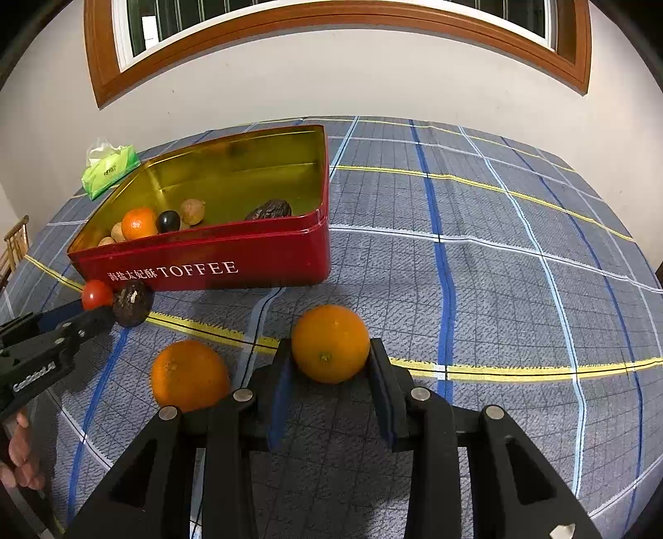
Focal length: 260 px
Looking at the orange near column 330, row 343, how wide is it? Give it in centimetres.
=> 3.2cm
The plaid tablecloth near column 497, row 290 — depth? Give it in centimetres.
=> 14.8cm
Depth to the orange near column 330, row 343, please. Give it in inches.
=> 3.8in
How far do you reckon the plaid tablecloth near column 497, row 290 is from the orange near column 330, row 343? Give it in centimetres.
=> 12.7cm
